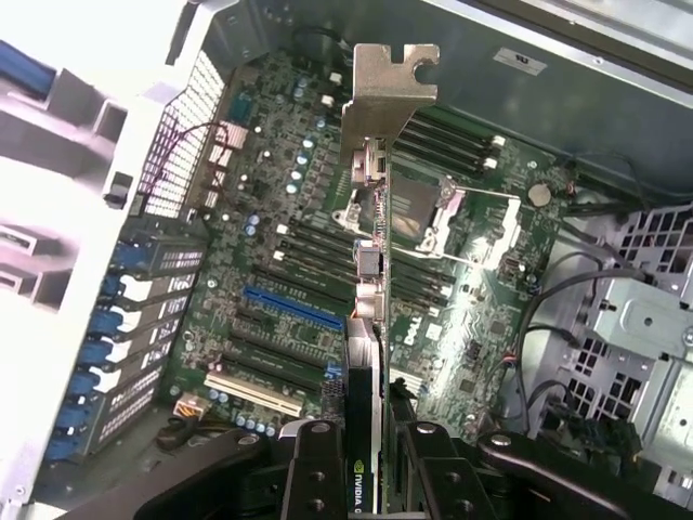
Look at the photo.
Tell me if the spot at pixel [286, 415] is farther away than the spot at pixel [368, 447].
Yes
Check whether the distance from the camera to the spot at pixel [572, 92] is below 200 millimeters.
No
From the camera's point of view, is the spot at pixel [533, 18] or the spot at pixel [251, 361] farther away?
The spot at pixel [251, 361]
